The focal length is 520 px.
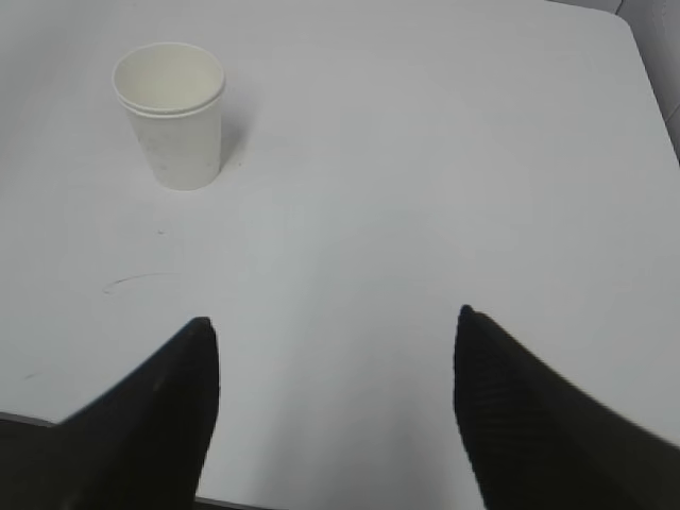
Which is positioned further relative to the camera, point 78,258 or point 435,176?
point 435,176

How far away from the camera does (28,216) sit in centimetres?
37.9

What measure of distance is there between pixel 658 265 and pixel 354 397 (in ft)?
0.866

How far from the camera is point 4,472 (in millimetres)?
65

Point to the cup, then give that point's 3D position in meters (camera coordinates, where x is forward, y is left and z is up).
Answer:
[173, 115], at (0.339, 0.109, 0.078)

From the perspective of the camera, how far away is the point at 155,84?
0.375 meters

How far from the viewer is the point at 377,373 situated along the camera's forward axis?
33.4 cm

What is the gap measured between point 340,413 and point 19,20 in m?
0.484

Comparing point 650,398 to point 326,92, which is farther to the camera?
point 326,92

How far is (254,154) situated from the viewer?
1.436 ft

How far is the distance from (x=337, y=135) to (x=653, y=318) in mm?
285

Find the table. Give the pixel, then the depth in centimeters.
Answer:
(425, 160), 45.2 centimeters

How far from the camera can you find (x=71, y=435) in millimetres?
74

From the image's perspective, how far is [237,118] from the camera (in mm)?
461

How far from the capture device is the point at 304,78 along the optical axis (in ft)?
1.654

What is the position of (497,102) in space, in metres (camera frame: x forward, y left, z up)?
(0.508, -0.151, 0.129)

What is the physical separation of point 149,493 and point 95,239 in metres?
0.329

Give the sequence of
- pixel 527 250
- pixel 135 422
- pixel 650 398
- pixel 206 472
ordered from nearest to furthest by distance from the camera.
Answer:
1. pixel 135 422
2. pixel 206 472
3. pixel 650 398
4. pixel 527 250

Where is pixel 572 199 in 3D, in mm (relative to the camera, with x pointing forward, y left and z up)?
(442, -194, 31)
